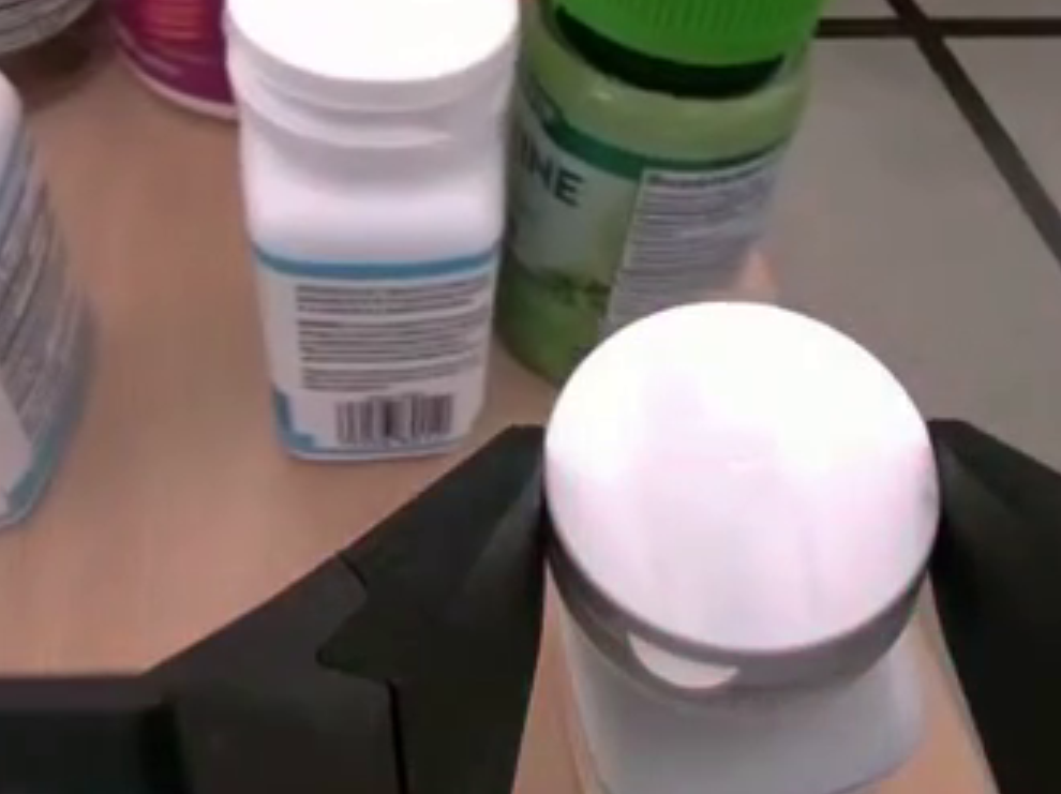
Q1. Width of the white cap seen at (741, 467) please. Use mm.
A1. My estimate is 36 mm.

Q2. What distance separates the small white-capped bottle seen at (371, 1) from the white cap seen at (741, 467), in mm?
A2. Just about 83 mm.

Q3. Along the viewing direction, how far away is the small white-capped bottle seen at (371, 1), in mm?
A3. It's 139 mm away.

